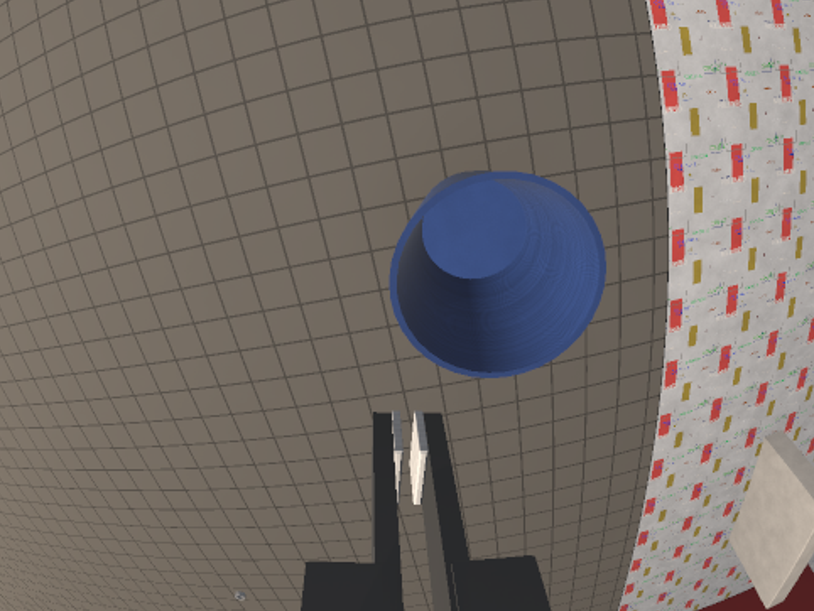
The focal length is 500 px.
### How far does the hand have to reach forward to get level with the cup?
Approximately 16.6 cm.

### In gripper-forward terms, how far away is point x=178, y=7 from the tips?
Approximately 17.9 cm.

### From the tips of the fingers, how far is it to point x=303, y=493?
Approximately 28.0 cm.

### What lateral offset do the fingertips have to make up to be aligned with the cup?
Right: 6.4 cm.

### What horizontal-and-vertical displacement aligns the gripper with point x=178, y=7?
Left: 11.4 cm and up: 12.9 cm.

